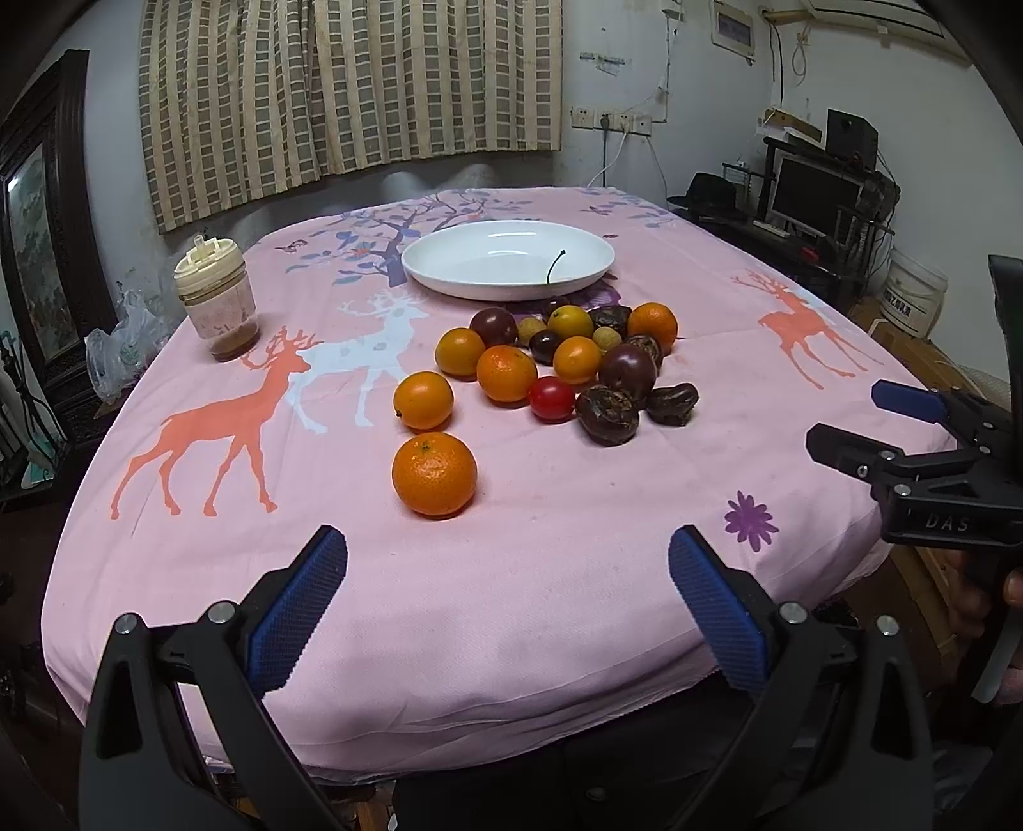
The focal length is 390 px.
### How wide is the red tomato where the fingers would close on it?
roughly 31 mm

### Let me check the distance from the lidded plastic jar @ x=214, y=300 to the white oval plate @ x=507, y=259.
Somewhere around 360 mm.

